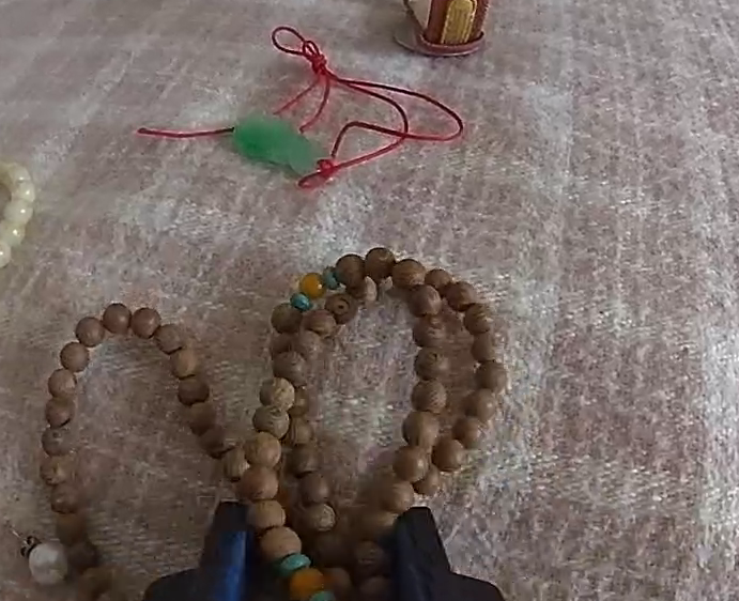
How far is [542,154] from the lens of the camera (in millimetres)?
180

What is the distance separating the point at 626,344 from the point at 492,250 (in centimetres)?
4.0

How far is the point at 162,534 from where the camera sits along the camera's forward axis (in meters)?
0.117

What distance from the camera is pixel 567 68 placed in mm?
208

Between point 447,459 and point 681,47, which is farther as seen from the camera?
point 681,47

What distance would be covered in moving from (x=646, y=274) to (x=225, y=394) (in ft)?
0.347

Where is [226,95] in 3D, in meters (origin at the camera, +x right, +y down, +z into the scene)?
(-0.044, -0.065, 0.197)

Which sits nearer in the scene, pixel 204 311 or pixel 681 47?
pixel 204 311

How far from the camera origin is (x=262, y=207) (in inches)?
6.56

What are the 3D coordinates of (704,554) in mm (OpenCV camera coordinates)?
(70, 50, 115)

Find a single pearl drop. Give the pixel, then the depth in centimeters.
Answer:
[46,563], 11.1 centimeters

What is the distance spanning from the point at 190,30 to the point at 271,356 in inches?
5.83

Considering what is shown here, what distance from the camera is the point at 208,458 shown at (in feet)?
0.414

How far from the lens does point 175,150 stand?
0.595 feet

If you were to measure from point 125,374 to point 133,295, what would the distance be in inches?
0.87

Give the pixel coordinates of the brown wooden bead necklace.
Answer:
[308,421]

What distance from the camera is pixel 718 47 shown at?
0.744ft

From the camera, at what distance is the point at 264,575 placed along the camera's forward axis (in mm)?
111

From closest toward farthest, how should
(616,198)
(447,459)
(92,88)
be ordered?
(447,459) < (616,198) < (92,88)
